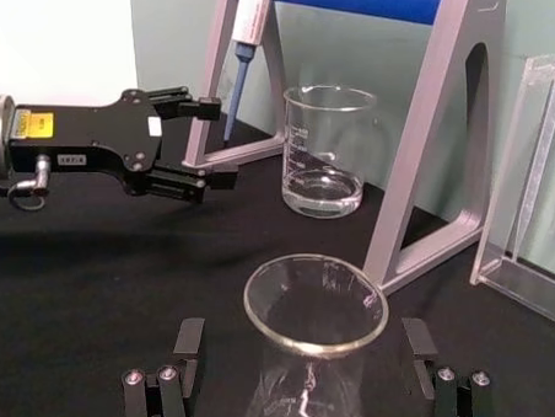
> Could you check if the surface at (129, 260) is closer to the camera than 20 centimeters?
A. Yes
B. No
B
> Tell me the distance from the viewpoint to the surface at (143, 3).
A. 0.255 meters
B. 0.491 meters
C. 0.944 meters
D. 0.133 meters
C
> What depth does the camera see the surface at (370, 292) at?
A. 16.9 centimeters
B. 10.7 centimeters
A
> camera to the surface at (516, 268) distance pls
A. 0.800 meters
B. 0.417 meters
B
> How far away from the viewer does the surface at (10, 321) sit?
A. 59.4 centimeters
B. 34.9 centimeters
B
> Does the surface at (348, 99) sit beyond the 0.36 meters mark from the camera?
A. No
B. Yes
B
